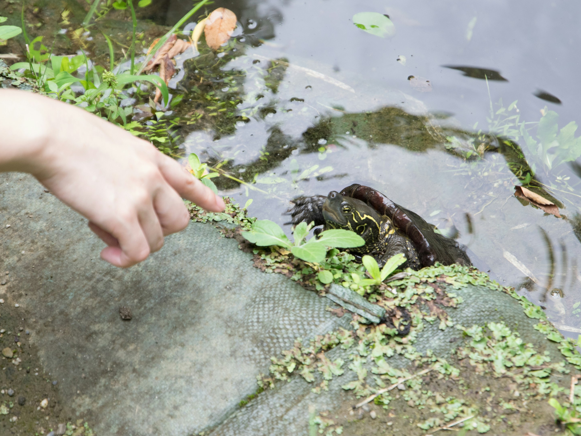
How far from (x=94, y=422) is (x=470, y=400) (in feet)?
5.03

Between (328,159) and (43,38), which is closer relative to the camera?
(328,159)

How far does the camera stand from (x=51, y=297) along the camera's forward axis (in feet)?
7.20

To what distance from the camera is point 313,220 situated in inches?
135

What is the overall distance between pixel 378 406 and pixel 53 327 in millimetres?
1486

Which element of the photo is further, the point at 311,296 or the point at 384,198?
the point at 384,198

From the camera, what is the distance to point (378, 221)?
3667 millimetres

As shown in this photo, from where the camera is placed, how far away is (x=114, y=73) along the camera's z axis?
13.2 feet

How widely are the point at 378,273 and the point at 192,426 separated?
3.58 feet

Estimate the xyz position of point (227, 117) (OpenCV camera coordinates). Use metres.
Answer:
(-0.55, -0.88, 4.01)

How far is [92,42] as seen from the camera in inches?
184

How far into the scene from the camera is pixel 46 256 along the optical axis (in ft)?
7.64

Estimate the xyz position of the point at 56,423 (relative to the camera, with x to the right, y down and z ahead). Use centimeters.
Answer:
(-96, 84, 188)

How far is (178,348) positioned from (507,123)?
3.57 metres

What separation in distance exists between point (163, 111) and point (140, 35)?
134 centimetres

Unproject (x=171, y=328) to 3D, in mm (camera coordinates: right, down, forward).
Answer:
(-549, 506, 2123)

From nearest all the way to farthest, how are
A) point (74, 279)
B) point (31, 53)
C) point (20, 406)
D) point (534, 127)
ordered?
point (20, 406), point (74, 279), point (31, 53), point (534, 127)

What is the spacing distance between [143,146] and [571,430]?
1.82 m

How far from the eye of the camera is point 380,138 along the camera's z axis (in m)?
4.02

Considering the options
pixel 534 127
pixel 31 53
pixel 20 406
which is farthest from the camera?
pixel 534 127

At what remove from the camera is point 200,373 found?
200 centimetres

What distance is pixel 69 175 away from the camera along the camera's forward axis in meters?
1.15

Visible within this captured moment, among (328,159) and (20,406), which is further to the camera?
(328,159)
